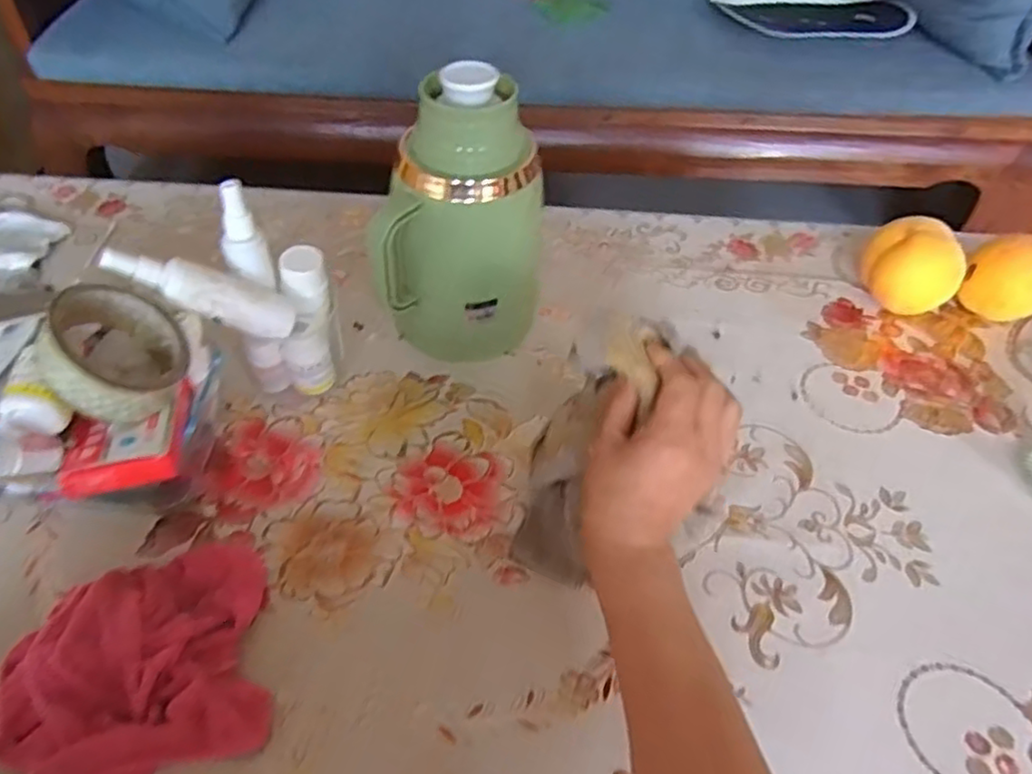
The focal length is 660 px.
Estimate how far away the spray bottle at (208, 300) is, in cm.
49.6
